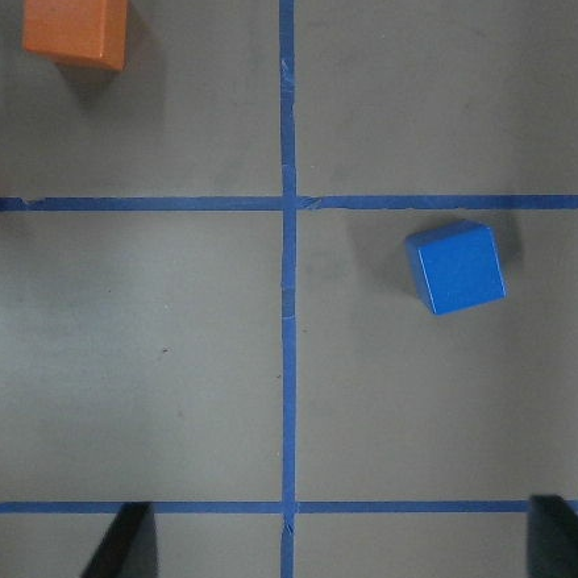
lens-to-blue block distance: 39.5 cm
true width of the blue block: 5.4 cm
